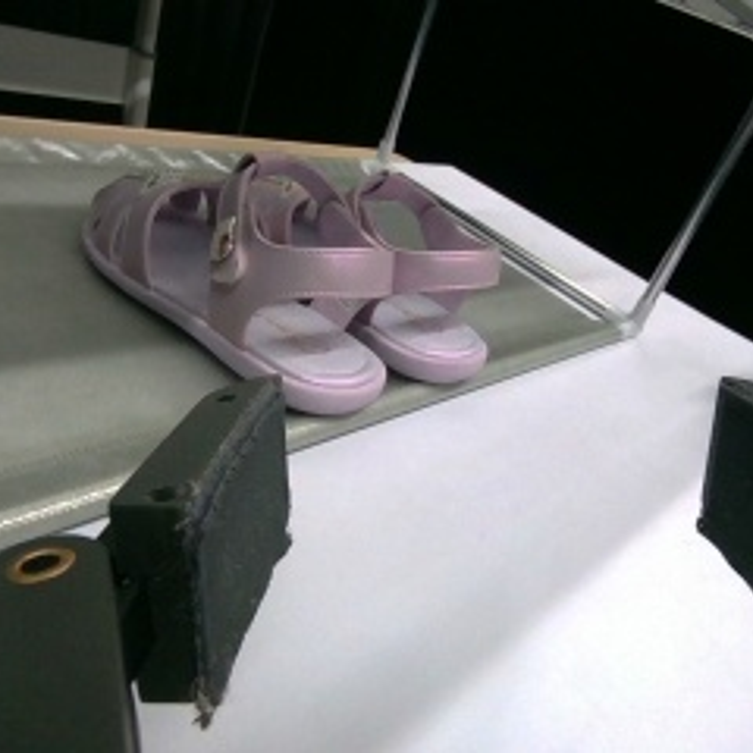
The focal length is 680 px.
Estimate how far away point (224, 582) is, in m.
0.08
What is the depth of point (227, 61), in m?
1.79
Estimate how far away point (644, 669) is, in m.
0.21
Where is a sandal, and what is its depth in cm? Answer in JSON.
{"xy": [183, 246], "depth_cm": 30.7}
